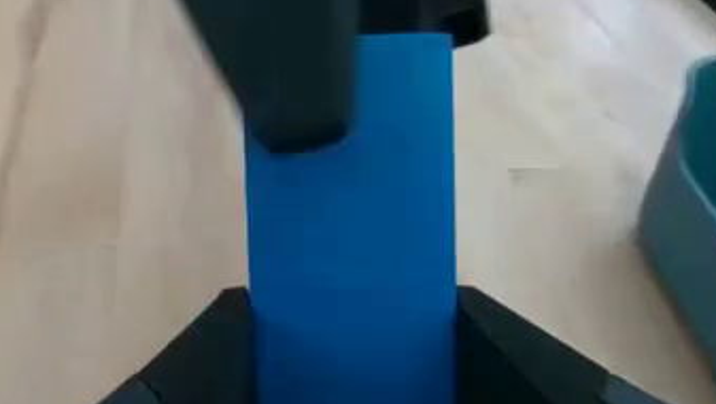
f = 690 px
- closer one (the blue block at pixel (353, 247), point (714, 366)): The blue block at pixel (353, 247).
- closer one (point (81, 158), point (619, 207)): Point (81, 158).
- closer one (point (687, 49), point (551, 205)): Point (551, 205).
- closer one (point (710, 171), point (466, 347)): Point (466, 347).
